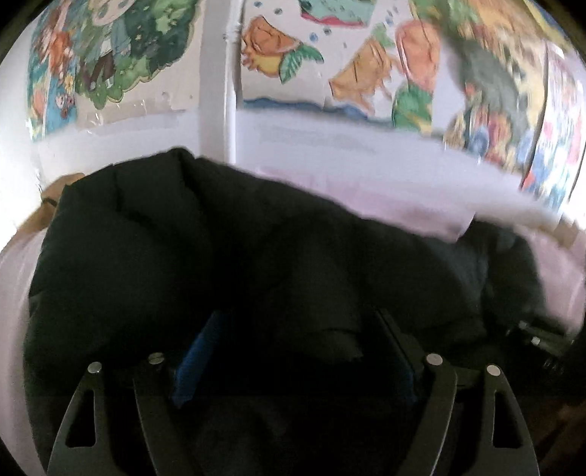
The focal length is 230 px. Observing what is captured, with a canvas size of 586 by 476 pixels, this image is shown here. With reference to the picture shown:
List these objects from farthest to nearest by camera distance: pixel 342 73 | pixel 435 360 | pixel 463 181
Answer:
pixel 463 181 > pixel 342 73 > pixel 435 360

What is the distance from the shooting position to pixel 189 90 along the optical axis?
0.783ft

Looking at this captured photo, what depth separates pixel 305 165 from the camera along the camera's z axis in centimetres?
31.2

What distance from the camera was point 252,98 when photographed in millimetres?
247

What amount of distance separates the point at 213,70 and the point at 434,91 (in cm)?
29.1

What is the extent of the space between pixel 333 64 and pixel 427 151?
0.181 meters

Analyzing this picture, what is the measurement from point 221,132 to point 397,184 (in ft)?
0.869

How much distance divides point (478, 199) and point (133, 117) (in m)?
0.592

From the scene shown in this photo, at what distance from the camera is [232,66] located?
0.220 m

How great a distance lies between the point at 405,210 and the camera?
0.807 ft

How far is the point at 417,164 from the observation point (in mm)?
300

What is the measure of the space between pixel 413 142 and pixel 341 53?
15.7 cm

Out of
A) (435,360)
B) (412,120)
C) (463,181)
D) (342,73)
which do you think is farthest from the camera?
(463,181)

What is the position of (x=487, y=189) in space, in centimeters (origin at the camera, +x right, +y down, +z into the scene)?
(35.8, -9.4, 30.9)

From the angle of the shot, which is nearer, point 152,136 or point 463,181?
point 152,136

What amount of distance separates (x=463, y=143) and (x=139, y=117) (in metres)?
0.493

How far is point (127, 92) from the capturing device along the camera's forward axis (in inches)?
8.84

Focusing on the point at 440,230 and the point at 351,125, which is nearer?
the point at 440,230

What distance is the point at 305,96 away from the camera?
0.240m

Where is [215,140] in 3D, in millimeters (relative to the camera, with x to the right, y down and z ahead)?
(-106, -135, 287)

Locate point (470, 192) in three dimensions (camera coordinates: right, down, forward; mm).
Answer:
(314, -85, 317)

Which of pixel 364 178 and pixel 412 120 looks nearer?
pixel 412 120

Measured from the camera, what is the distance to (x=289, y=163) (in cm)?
31.1
